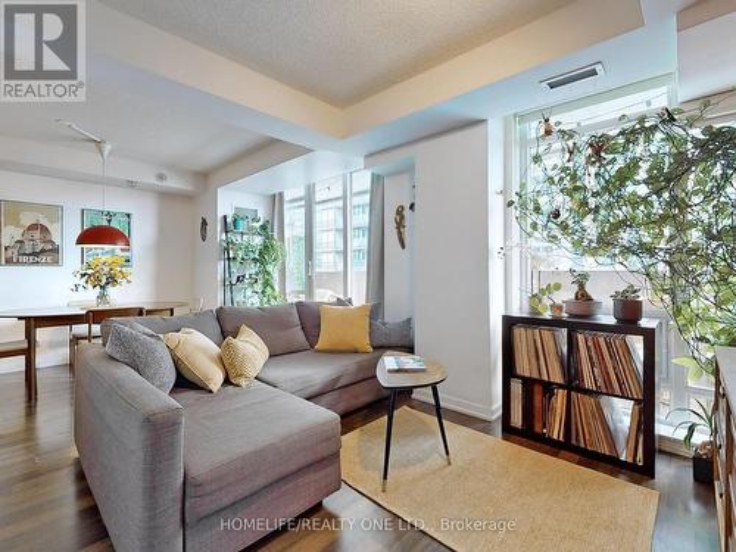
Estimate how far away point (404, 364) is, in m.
2.12
